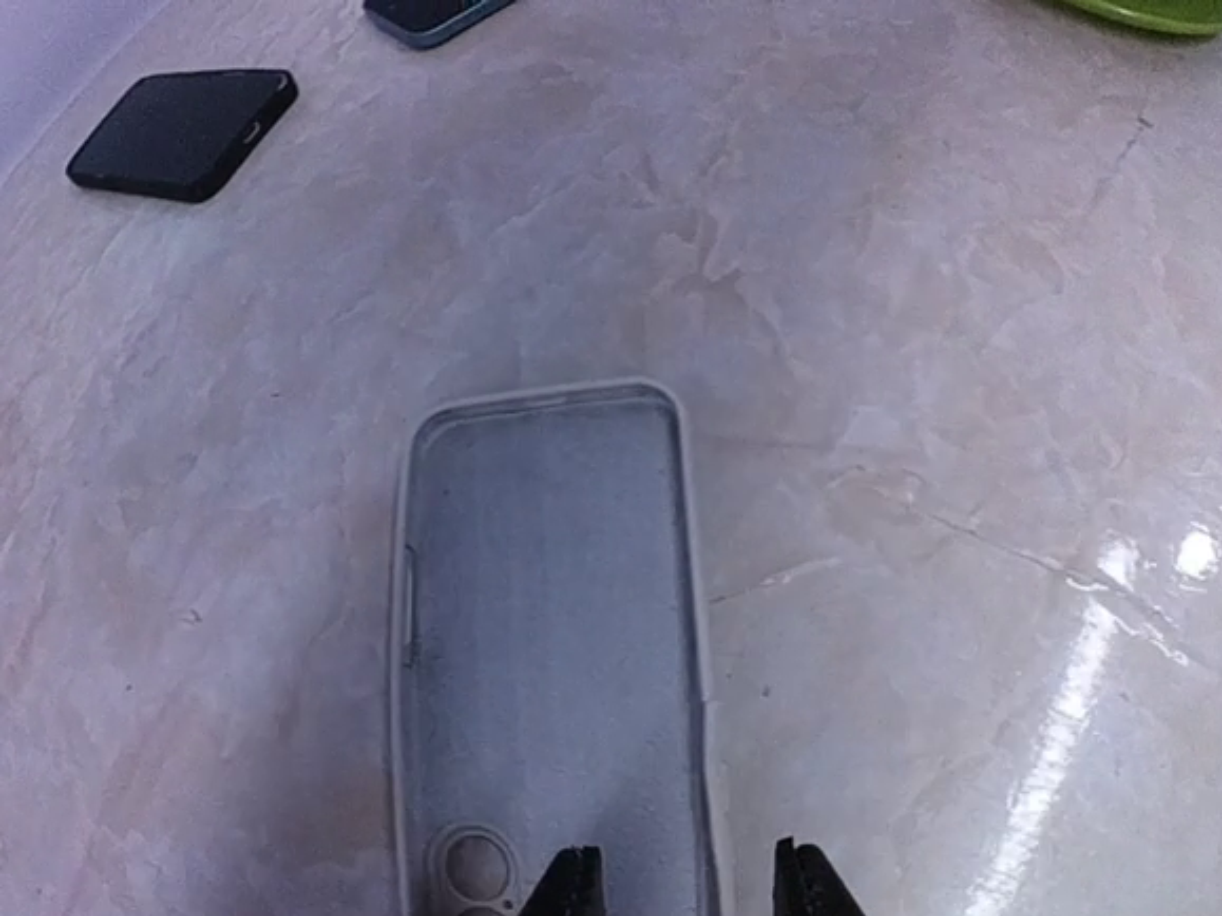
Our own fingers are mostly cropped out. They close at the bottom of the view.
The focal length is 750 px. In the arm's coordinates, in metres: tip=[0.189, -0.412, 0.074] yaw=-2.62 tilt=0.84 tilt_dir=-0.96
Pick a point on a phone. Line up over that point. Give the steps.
Phone: at (180, 131)
Where the gripper would land: (716, 843)
Offset right in the picture ~ -0.235 m
Offset up in the picture ~ 0.279 m
Picture right, in the arm's axes = (cos(yaw), sin(yaw)) = (cos(-2.62), sin(-2.62)) = (-0.867, -0.498)
Picture up, in the arm's axes = (-sin(yaw), cos(yaw)) = (0.498, -0.867)
Move = offset right * picture right + offset up * picture up = -0.235 * (-0.867, -0.498) + 0.279 * (0.498, -0.867) = (0.343, -0.125) m
New position = tip + move = (0.189, -0.412) + (0.343, -0.125) = (0.532, -0.537) m
Distance to move = sqrt(0.343**2 + (-0.125)**2) = 0.365 m
Lined up before the move (within 0.02 m)? 0.365 >= 0.02, so no
